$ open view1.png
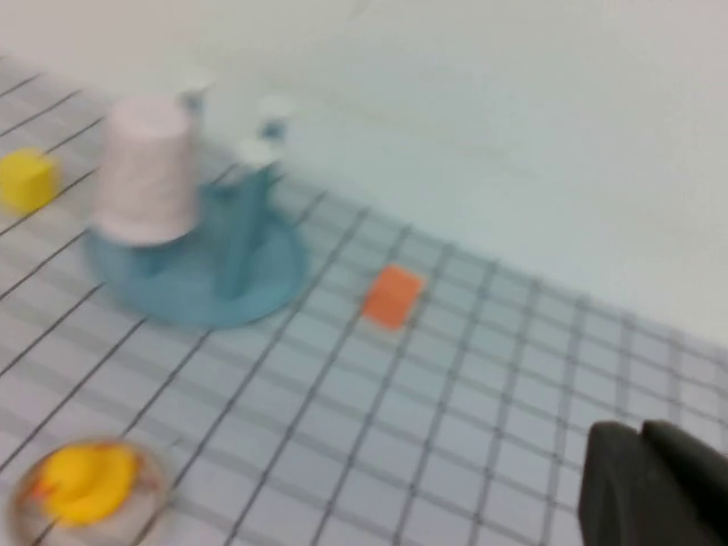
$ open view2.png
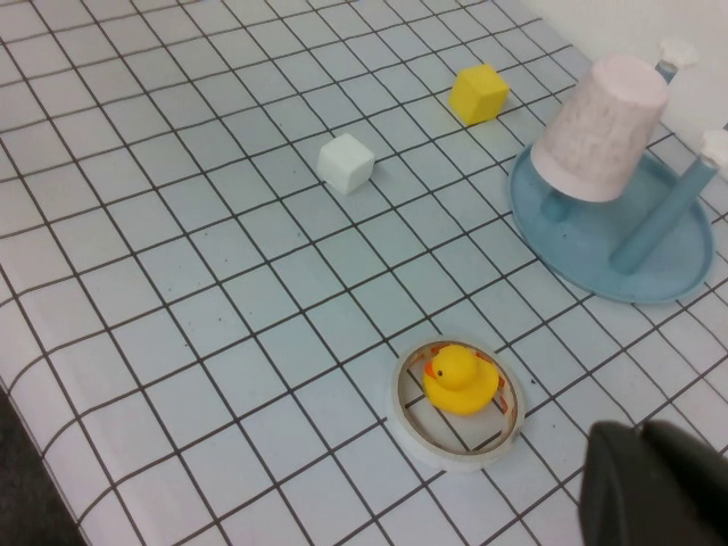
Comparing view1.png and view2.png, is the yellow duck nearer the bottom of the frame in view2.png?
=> no
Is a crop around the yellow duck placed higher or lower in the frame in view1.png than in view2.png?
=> lower
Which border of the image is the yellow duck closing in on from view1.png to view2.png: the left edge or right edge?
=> right edge
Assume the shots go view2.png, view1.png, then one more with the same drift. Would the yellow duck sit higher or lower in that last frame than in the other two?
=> lower
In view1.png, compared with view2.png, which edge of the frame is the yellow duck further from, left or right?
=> right
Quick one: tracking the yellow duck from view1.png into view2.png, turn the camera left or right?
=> right
